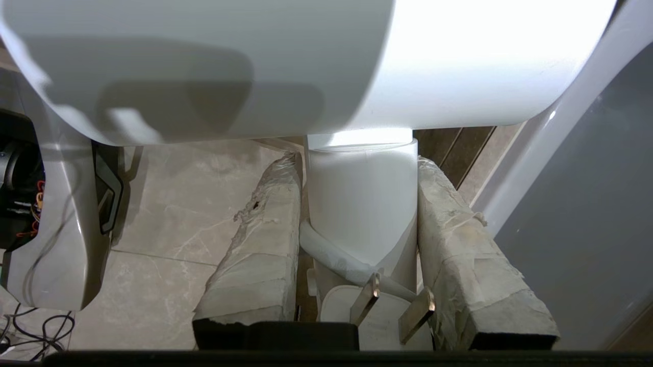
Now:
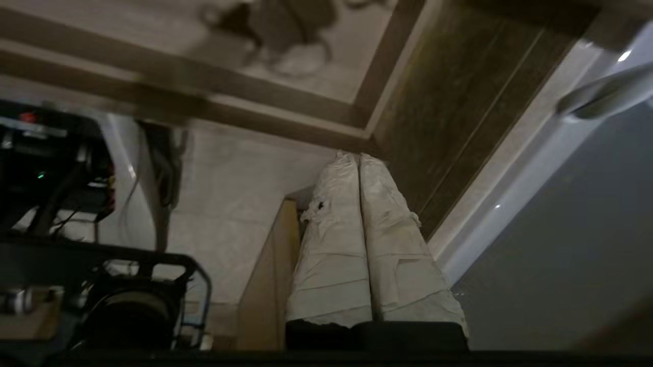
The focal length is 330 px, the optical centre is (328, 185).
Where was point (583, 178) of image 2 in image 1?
[571, 174]
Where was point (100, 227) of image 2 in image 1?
[13, 257]
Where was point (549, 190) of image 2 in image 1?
[540, 188]
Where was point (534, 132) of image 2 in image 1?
[523, 123]
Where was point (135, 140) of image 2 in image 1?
[78, 149]
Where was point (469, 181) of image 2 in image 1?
[460, 179]
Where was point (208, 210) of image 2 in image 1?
[156, 249]
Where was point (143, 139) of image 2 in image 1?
[87, 149]
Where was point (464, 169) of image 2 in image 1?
[453, 169]
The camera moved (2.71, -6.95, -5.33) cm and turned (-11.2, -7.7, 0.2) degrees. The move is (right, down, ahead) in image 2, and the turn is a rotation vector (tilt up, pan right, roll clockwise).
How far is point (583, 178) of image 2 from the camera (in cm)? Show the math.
Same point in image 1: (571, 174)
Lens distortion: small
With the camera's turn undone = (571, 174) rotated by (11.2, 7.7, -0.2) degrees = (656, 101)
Disparity in y = 101 - 178 = -77 px
Pixels from centre = 101 - 185 = -84 px
Depth = (focal length · move down - pixels from centre · move ahead) / disparity = (330 · (-6.95) - (-84) · (-5.33)) / (-77) = (-2293.5 - 447.72) / (-77) = -2741.22 / (-77) = 35.6 cm
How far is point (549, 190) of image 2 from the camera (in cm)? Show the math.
Same point in image 1: (540, 188)
Lens distortion: small
With the camera's turn undone = (540, 188) rotated by (11.2, 7.7, -0.2) degrees = (614, 119)
Disparity in y = 119 - 190 = -71 px
Pixels from centre = 119 - 185 = -66 px
Depth = (focal length · move down - pixels from centre · move ahead) / disparity = (330 · (-6.95) - (-66) · (-5.33)) / (-71) = (-2293.5 - 351.78) / (-71) = -2645.28 / (-71) = 37.3 cm
